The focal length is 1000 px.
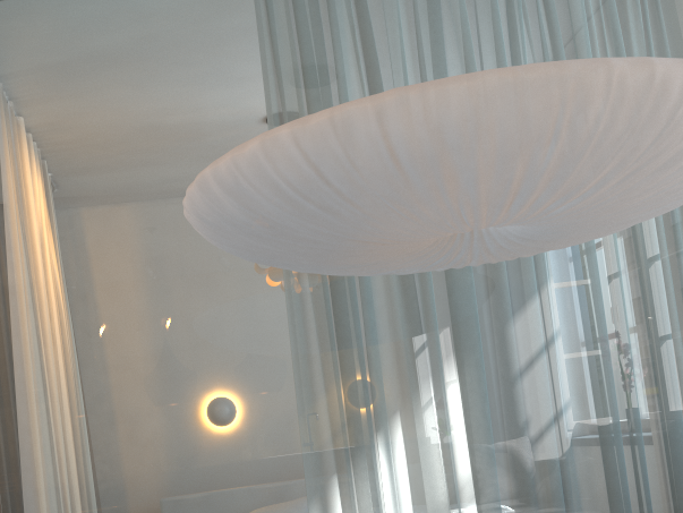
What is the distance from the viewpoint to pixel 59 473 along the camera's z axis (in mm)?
3453

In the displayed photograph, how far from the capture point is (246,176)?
2166mm

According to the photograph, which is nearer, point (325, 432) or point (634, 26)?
point (325, 432)

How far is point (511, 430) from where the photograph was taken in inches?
146

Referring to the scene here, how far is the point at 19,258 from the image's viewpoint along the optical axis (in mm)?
3581

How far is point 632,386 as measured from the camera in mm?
3801

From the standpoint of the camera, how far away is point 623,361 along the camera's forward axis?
382 centimetres

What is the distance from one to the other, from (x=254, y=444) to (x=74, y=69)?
1.51m

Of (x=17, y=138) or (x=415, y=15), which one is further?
(x=415, y=15)

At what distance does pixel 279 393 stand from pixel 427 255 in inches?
44.4

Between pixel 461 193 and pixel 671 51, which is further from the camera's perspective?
pixel 671 51

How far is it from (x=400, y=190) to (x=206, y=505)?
183 cm

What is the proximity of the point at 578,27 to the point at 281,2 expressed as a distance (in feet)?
3.78

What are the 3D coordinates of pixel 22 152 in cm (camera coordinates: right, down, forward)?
(-115, -37, 366)

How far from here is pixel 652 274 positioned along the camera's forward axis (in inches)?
153

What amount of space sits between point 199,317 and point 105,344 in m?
0.35

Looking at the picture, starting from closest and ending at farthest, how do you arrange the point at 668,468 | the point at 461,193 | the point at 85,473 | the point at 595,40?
the point at 461,193 < the point at 85,473 < the point at 668,468 < the point at 595,40

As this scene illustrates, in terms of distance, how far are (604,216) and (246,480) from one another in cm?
170

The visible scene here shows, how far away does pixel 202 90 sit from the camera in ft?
12.4

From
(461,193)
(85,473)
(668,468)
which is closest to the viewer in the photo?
(461,193)

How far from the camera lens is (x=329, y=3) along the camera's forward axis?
12.9 ft

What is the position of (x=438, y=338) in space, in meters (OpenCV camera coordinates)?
(0.36, 0.30, 3.74)

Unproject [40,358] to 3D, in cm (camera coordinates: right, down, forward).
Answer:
(-107, 36, 352)
